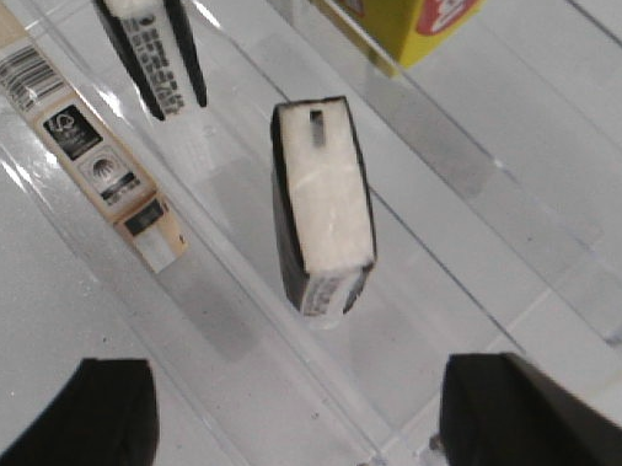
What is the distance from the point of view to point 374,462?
29.6 centimetres

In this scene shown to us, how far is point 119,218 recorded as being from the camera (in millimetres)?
235

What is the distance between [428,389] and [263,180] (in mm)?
141

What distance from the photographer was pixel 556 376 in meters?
0.314

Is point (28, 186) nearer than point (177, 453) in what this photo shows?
No

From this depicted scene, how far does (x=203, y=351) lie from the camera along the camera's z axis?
0.307 meters

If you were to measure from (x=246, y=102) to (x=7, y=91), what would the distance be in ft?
0.448

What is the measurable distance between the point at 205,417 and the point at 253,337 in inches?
1.79

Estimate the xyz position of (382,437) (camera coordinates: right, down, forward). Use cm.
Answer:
(3.5, 10.0, 30.0)

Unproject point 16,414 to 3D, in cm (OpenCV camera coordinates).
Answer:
(-14.4, 8.9, 29.2)

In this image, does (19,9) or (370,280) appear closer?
(370,280)

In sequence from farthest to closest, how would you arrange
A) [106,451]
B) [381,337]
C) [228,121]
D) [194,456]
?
[228,121]
[381,337]
[194,456]
[106,451]

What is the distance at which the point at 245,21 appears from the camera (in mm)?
368

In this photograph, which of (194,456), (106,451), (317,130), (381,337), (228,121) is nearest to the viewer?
(106,451)

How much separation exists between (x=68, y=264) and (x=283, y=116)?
0.613 ft

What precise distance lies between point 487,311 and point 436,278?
30mm

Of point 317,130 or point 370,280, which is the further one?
point 370,280

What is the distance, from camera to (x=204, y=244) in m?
0.323

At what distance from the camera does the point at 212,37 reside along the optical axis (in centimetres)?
36.3

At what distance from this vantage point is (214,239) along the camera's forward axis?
325 millimetres

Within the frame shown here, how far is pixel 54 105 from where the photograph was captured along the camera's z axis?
9.68 inches

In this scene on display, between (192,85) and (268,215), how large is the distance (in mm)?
102

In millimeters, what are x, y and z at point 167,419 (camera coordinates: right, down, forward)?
(-71, 92, 296)
